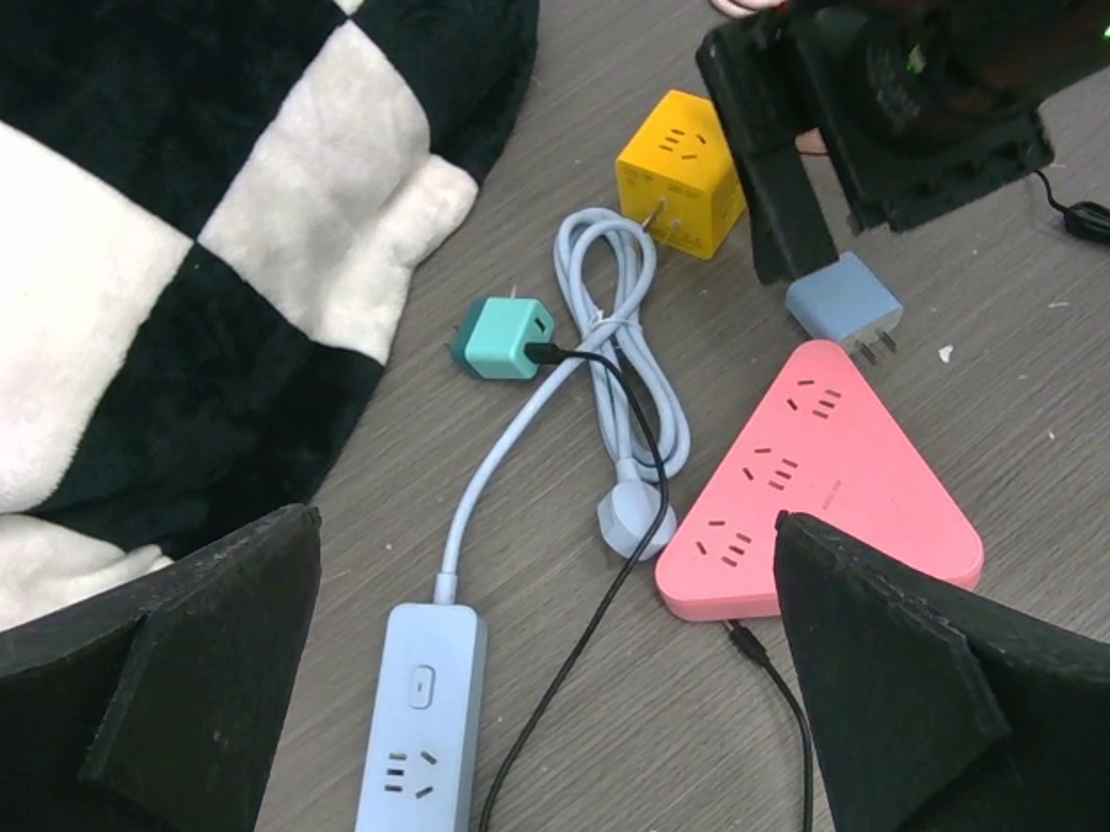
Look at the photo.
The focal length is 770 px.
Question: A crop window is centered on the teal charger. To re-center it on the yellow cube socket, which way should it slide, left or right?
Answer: right

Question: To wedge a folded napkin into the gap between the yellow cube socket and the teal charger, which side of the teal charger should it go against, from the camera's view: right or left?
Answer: right

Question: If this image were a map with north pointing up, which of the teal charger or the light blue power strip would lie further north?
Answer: the teal charger

